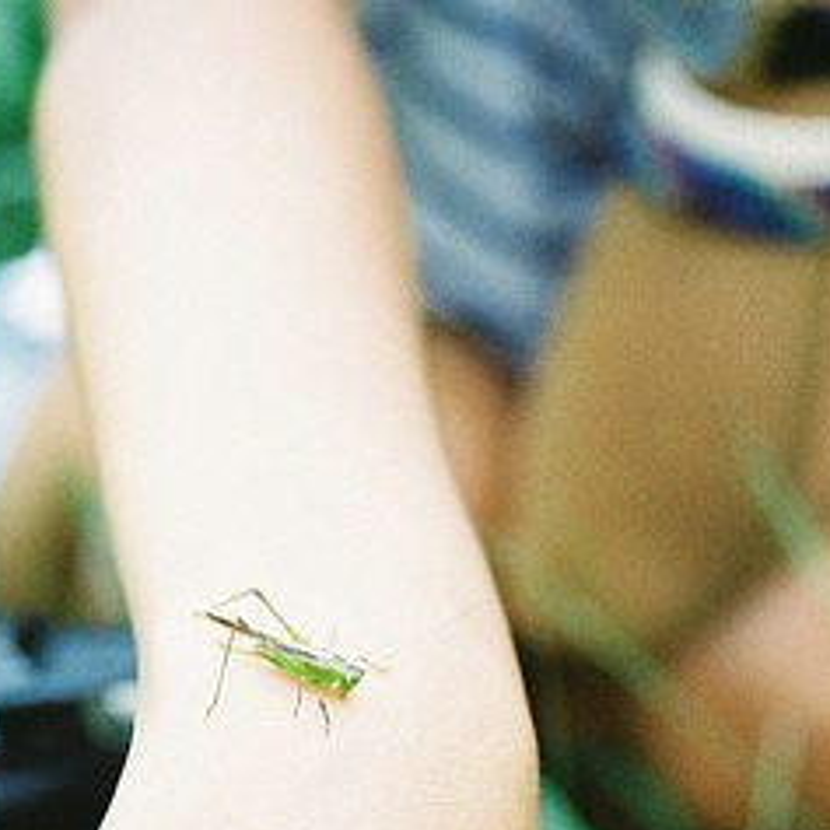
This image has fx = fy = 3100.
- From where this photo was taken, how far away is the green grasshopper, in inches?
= 18.2
